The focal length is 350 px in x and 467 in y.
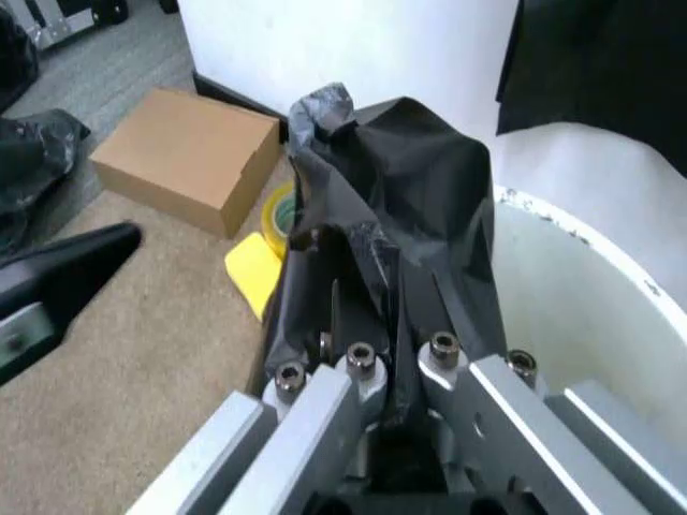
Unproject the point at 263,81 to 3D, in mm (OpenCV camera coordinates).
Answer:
(-145, -261, 680)

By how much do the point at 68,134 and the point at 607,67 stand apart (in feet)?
2.97

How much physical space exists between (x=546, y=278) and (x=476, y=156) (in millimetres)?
112

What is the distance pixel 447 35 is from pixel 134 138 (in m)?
0.58

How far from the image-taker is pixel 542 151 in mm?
444

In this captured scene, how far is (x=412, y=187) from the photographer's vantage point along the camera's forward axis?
17.5 cm

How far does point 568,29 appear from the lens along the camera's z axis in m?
0.32

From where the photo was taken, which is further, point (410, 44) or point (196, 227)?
point (196, 227)

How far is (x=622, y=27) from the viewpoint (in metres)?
0.31

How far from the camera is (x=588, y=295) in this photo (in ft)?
0.82

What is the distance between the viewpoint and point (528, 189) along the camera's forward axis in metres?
0.48

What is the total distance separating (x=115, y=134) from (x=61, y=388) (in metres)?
0.38

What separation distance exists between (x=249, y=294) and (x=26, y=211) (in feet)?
1.46

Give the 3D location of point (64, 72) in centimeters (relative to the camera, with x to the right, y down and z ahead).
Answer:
(-70.7, -36.4, 89.9)

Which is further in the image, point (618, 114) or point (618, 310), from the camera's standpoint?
point (618, 114)

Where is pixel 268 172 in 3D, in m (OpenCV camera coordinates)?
(-0.135, -0.128, 0.680)

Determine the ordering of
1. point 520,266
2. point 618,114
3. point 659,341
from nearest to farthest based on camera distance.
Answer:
1. point 659,341
2. point 520,266
3. point 618,114

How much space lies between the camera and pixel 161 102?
72.0 cm

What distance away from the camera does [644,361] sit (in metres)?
0.22

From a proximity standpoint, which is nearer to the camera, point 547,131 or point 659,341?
point 659,341

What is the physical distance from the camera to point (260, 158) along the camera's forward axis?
648 mm

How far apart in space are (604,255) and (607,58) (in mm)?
185

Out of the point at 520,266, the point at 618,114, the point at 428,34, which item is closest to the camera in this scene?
the point at 520,266
